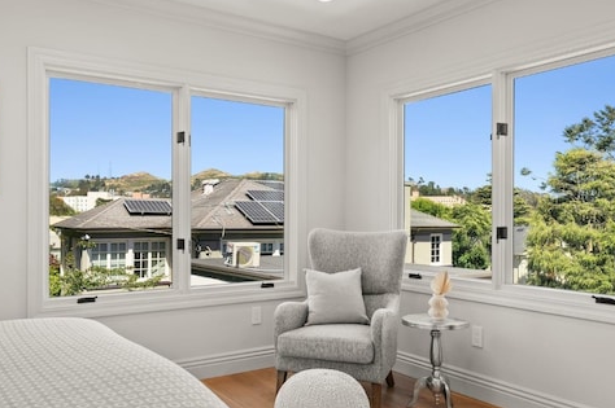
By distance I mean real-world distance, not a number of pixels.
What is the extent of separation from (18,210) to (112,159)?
70 centimetres

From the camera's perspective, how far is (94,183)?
3.55 m

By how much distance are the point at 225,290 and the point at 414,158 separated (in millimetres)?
1716

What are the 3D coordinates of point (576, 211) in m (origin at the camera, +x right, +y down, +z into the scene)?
(1.51, 0.04, 3.11)

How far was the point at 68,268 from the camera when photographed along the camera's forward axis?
11.2ft

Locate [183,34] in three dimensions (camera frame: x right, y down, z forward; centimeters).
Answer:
(-85, -116, 374)

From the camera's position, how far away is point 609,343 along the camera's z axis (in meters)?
2.82

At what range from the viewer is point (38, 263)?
10.4ft

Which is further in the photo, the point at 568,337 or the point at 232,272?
the point at 232,272

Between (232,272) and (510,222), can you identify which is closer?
(510,222)

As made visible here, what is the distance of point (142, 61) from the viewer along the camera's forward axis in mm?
3567

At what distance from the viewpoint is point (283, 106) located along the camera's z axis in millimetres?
4363

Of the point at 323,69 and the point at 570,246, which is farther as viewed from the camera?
the point at 323,69

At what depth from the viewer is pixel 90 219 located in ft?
11.6

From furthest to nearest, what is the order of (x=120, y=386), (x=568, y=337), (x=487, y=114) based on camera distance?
(x=487, y=114), (x=568, y=337), (x=120, y=386)

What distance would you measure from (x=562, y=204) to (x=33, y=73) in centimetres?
315

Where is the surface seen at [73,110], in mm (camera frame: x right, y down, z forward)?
(-1494, -596, 3476)

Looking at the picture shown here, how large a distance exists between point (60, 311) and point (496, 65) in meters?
3.03

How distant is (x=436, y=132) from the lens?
13.1 feet

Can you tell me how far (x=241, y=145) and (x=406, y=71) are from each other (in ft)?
4.38

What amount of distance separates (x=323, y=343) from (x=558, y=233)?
149cm

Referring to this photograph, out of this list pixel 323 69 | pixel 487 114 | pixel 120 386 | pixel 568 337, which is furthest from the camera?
pixel 323 69

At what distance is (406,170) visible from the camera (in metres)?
4.22
